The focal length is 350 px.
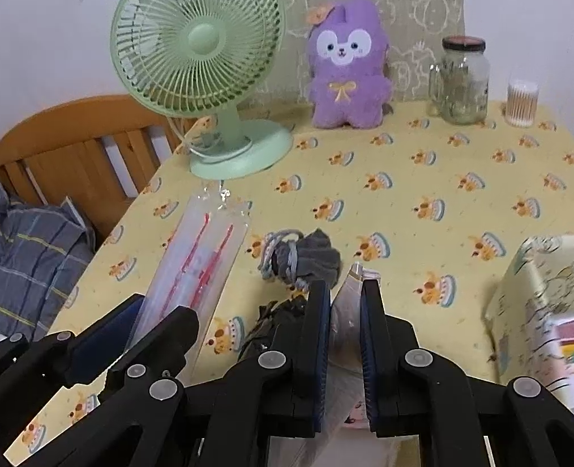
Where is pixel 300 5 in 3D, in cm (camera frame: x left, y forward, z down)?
(-1.1, 52.6, -40.2)

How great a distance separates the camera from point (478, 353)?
230 millimetres

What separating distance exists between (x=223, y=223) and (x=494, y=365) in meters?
0.219

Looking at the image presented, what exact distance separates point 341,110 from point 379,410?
1.728 feet

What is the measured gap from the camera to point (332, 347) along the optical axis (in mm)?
121

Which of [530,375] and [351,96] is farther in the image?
[351,96]

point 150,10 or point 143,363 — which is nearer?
point 143,363

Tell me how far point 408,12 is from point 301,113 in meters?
0.275

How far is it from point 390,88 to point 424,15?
161 millimetres

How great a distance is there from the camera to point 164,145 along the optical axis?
0.766 metres

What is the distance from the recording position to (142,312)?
145mm

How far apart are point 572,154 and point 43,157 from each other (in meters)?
1.271

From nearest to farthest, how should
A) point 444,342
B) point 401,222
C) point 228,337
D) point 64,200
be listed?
1. point 444,342
2. point 228,337
3. point 401,222
4. point 64,200

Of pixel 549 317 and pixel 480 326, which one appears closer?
pixel 549 317

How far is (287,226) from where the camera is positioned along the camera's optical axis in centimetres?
39.7

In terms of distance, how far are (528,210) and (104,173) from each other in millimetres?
942

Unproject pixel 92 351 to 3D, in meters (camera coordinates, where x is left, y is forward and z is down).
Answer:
(0.079, 0.119, 0.048)

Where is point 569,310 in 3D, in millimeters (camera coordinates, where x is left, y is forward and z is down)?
(-210, 197, 66)

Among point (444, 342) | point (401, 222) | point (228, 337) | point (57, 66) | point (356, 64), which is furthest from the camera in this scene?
point (57, 66)

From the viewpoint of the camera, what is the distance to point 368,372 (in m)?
0.079

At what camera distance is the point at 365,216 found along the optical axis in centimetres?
38.0

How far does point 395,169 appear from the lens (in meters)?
0.437

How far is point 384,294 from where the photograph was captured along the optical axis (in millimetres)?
297
